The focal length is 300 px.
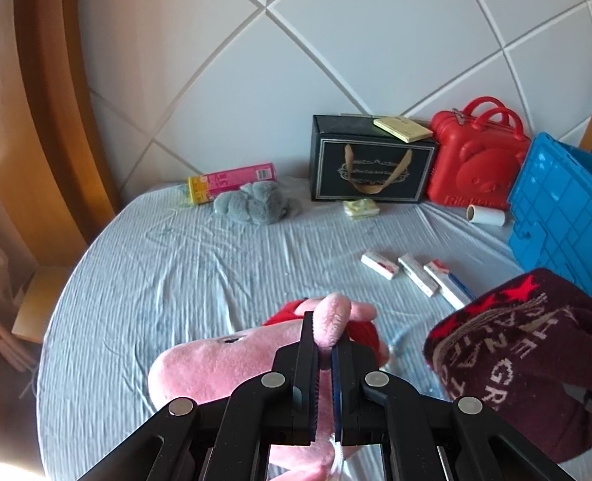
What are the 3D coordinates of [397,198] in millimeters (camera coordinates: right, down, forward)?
(257, -106, 727)

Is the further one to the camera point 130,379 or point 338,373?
point 130,379

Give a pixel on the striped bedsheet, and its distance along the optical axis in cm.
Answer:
(175,259), 59.8 cm

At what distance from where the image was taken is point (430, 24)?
1.699 feet

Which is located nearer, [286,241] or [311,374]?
[311,374]

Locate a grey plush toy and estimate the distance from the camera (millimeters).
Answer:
[253,203], 642 millimeters

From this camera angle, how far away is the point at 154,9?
46.9cm

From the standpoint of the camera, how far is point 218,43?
553 millimetres

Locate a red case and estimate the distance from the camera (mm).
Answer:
(477, 167), 606 mm

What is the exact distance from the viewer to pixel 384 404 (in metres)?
0.070

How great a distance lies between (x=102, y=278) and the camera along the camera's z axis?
55.4 centimetres

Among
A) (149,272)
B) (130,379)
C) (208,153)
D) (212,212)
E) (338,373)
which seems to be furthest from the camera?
(208,153)

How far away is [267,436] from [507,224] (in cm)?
87.3

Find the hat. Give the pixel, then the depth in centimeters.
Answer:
[535,361], 11.8 centimeters

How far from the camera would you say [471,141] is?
573 mm

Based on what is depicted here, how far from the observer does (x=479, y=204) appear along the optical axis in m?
0.690

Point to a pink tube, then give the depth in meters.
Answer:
(233, 179), 0.695 meters

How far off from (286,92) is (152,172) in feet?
1.442

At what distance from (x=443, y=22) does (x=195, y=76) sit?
60.1 centimetres

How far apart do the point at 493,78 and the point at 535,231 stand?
443 mm

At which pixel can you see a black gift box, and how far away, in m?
(370, 167), 0.658 m

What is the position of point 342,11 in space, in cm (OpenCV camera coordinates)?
(8.8, -50.1, 51.2)

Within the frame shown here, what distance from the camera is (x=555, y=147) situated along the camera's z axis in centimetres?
41.1
